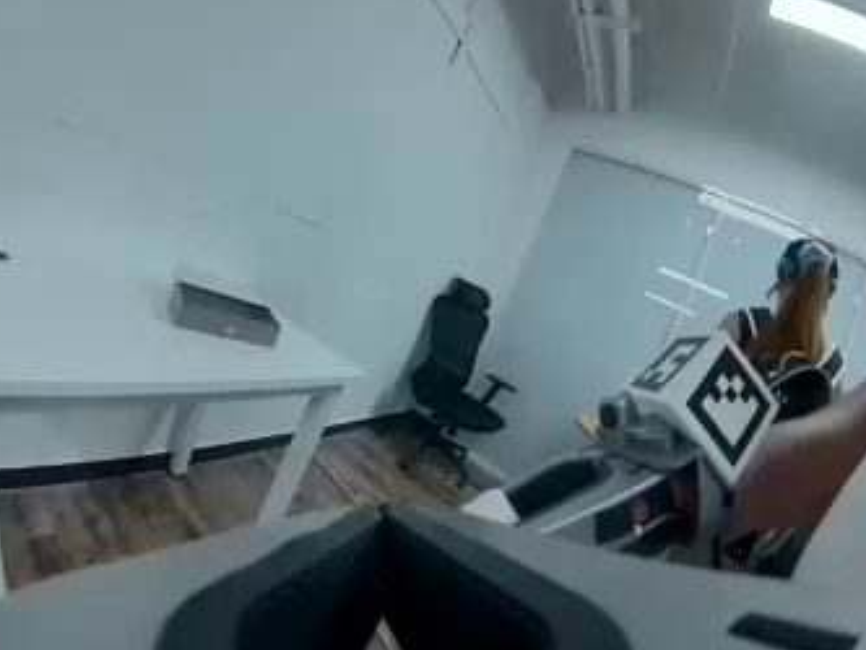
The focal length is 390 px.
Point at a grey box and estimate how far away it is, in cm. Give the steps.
Position in the image: (198, 308)
Edges: (169, 299), (279, 332)
Span in pixels = √((279 − 169)² + (332 − 299)²) = 115 px
Real span ≈ 23.3 cm
Depth = focal length × real span / span in pixels = 390 × 23.3 / 115 = 79.0 cm
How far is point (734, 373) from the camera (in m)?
0.189
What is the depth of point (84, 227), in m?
0.774
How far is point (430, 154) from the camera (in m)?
1.766
